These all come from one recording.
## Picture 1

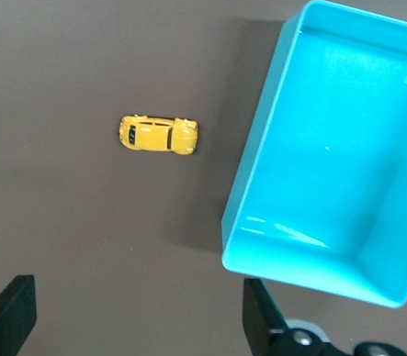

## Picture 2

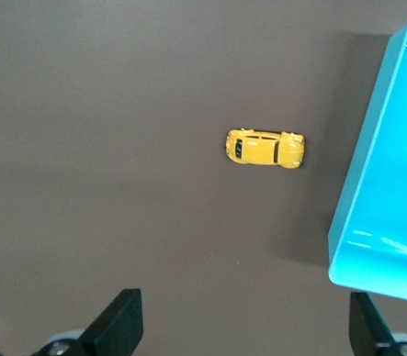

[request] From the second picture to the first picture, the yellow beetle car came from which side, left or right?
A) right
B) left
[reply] A
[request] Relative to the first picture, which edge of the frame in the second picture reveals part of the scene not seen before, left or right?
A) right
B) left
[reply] B
